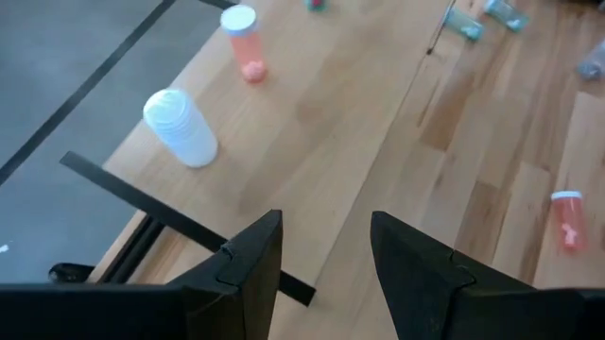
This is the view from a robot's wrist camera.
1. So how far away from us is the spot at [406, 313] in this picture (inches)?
3.2
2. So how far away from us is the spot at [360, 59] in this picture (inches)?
10.9
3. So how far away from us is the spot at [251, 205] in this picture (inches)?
8.9
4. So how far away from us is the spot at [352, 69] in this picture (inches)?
10.8
